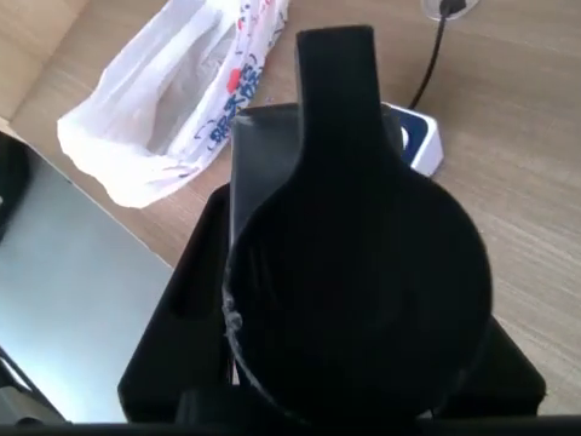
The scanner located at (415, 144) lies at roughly 33cm from the camera.
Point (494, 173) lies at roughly 35cm from the camera.
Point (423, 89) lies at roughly 40cm from the camera.
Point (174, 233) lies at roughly 46cm from the camera.
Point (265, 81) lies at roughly 48cm from the camera.
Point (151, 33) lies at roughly 52cm from the camera.
